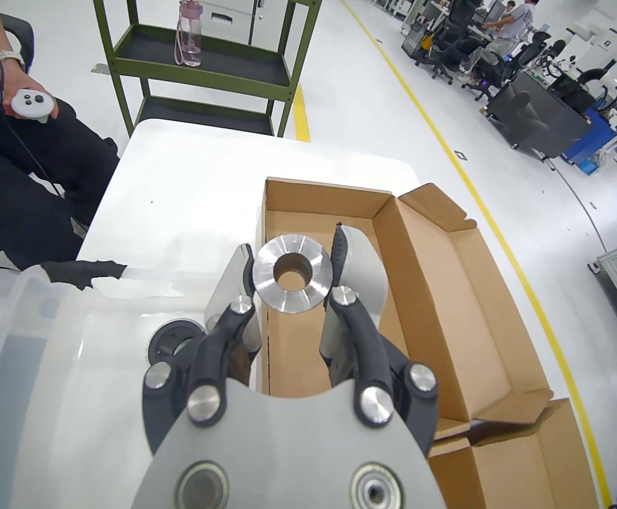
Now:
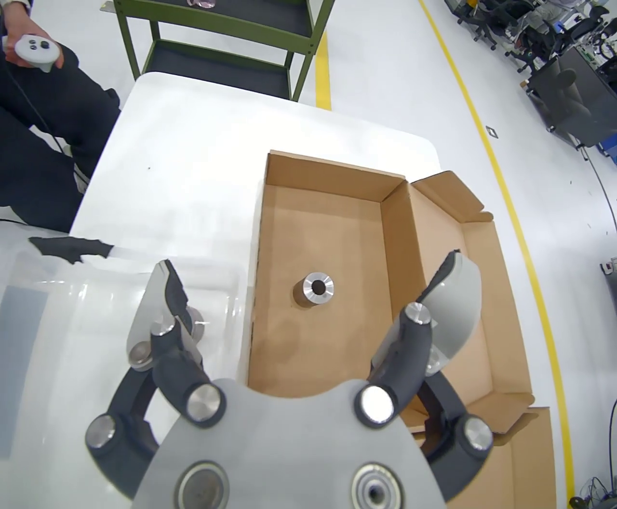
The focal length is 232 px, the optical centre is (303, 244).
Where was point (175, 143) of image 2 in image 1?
[176, 179]
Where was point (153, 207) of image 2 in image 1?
[157, 237]
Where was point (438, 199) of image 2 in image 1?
[424, 210]
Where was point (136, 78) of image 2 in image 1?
[130, 128]
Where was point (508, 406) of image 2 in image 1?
[529, 401]
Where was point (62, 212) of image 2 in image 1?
[61, 254]
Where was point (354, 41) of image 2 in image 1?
[326, 89]
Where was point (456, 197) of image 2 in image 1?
[440, 207]
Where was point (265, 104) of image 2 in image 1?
[257, 141]
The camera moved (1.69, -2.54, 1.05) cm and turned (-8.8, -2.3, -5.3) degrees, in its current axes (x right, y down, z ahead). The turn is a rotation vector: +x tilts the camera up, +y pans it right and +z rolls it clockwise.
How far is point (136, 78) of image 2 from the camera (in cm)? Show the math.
Same point in image 1: (130, 128)
Lens distortion: too large to triangulate
Depth by eye ≈ 81.8 cm
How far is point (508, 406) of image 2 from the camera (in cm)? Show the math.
Same point in image 1: (529, 401)
Lens distortion: too large to triangulate
Depth by eye ≈ 28.2 cm
